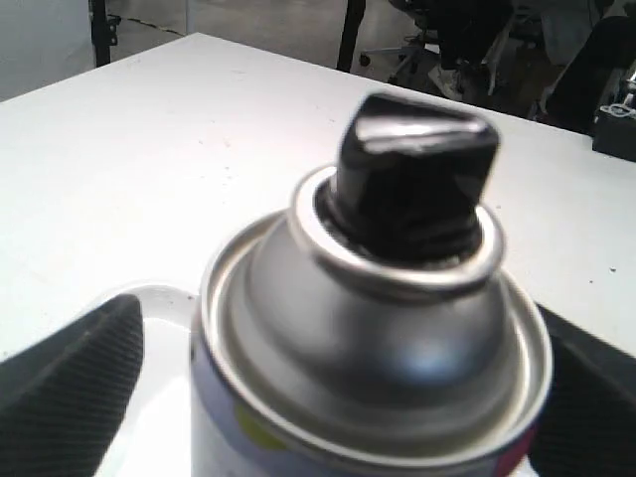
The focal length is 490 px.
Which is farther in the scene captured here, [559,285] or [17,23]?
[17,23]

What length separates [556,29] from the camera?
106.52 inches

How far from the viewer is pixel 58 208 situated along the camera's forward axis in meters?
0.297

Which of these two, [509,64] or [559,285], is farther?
[509,64]

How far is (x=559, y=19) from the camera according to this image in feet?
8.791

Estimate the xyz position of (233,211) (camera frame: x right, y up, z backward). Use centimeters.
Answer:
(-5.5, 0.3, -32.4)

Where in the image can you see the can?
(378, 349)

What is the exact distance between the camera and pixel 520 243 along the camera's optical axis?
34.6 cm

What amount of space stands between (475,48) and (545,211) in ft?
7.961

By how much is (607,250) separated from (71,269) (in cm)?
35.3

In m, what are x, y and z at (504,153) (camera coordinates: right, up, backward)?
(0.182, 0.061, -0.476)

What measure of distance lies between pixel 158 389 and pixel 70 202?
0.153 metres

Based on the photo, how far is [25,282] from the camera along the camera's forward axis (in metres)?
0.244

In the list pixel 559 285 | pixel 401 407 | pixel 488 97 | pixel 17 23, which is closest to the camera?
pixel 401 407

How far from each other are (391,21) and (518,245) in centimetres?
293.8

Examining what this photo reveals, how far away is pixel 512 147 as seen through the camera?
0.491 meters

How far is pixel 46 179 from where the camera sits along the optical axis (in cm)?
31.9

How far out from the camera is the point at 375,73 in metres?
2.954
